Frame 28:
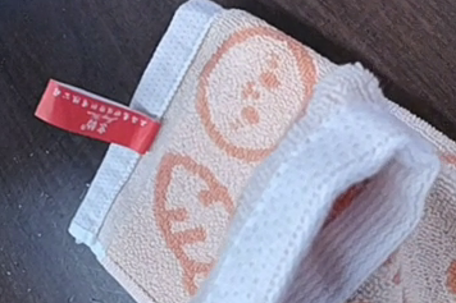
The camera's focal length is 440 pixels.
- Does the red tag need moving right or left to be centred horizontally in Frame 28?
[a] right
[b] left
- a
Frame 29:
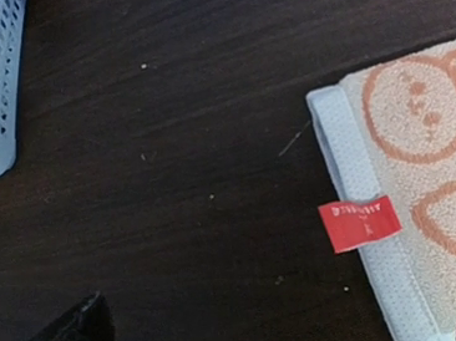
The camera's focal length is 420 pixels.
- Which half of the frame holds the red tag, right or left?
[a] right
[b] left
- a
